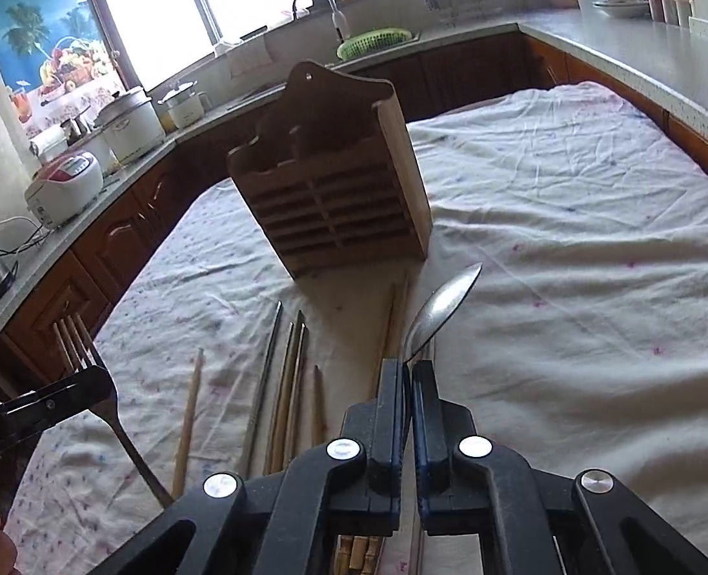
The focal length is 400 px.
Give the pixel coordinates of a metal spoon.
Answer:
[445, 306]

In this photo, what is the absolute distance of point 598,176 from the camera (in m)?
0.325

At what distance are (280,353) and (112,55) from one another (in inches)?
98.86

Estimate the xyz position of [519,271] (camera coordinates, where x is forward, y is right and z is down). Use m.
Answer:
(0.279, 0.124, -0.011)

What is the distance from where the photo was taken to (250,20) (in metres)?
1.682

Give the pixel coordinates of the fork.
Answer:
[87,348]

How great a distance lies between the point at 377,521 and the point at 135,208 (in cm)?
145.8

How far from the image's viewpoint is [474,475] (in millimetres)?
70

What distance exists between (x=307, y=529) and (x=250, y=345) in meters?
0.291

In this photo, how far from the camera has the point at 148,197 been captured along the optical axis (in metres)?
1.313

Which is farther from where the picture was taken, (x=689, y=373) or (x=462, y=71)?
(x=462, y=71)

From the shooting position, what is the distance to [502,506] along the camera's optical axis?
0.058 meters

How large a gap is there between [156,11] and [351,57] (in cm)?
141.5

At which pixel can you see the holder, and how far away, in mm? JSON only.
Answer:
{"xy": [335, 192], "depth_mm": 315}

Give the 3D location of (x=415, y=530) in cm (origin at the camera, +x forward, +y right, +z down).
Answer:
(17.1, 2.7, 12.3)

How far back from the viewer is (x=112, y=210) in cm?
115.5

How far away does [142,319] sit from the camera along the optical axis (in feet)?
1.493

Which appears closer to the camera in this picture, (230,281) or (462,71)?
(230,281)

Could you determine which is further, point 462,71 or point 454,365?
point 462,71

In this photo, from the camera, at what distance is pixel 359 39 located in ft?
4.065
